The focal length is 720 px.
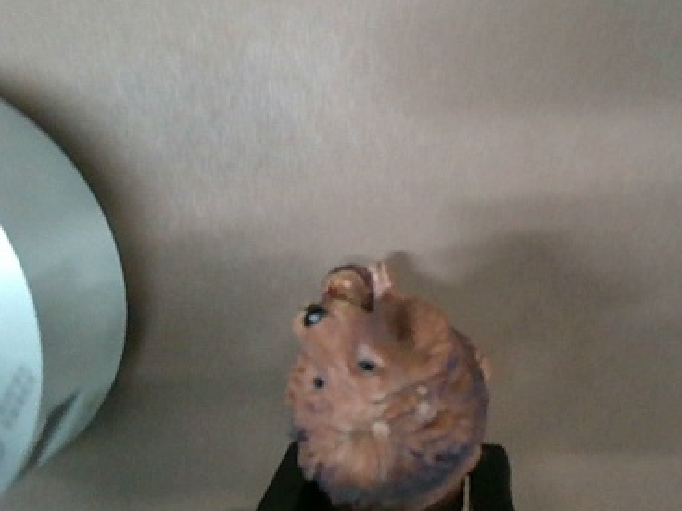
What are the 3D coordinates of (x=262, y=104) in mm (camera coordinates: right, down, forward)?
(-19, -37, 180)

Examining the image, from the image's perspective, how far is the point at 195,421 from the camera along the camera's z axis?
20.7cm

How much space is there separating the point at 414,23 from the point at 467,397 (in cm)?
9.3

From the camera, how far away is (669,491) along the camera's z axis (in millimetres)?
180

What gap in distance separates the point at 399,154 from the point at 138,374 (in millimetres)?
96

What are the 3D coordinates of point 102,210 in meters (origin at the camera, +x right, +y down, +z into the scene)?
(-0.061, -0.012, 0.197)

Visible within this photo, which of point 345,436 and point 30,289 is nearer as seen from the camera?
point 345,436

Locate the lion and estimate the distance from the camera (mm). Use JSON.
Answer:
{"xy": [382, 430], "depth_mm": 108}

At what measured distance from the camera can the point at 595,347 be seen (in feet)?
0.57

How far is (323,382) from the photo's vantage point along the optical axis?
0.11 metres

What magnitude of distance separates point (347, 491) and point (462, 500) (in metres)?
0.04

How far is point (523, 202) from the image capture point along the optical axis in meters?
0.17

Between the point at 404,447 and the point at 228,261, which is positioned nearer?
the point at 404,447

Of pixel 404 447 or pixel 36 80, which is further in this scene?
pixel 36 80

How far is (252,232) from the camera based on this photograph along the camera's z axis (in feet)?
0.62

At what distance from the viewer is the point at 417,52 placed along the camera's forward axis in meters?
0.17

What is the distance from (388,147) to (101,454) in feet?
0.40

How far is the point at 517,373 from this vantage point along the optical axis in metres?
0.18
